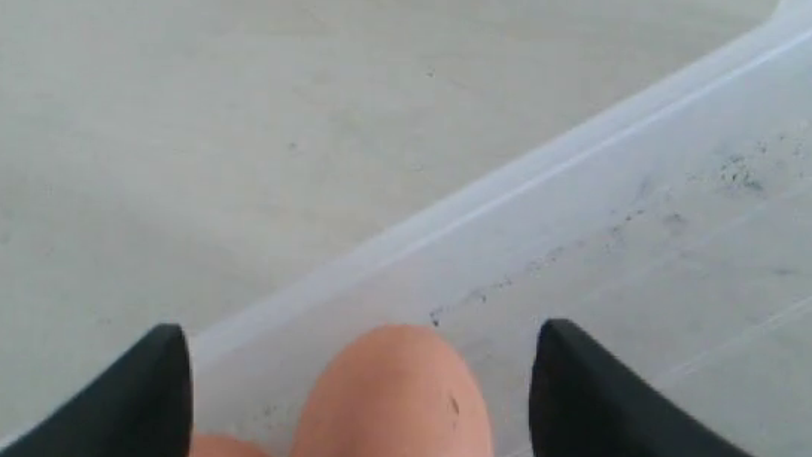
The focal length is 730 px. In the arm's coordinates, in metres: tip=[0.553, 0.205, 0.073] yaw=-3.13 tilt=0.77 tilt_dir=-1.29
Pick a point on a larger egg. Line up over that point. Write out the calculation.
Larger egg: at (392, 448)
Spot straight below the gripper: (388, 389)
Gap right in the image: about 0.001 m
Gap up in the image: about -0.011 m
Image right, in the arm's axes = (cos(yaw), sin(yaw)) = (cos(-3.13), sin(-3.13)) = (-1.000, -0.012)
Image up, in the arm's axes = (-sin(yaw), cos(yaw)) = (0.012, -1.000)
Move = gap right * image right + gap up * image up = 0.001 * (-1.000, -0.012) + (-0.011) * (0.012, -1.000) = (-0.001, 0.011) m
Goal = tip + move = (0.553, 0.205) + (-0.001, 0.011) = (0.552, 0.216) m
Length of the move = sqrt((-0.001)^2 + 0.011^2) = 0.011 m
Lined up before the move (within 0.02 m)? 0.011 < 0.02, so yes
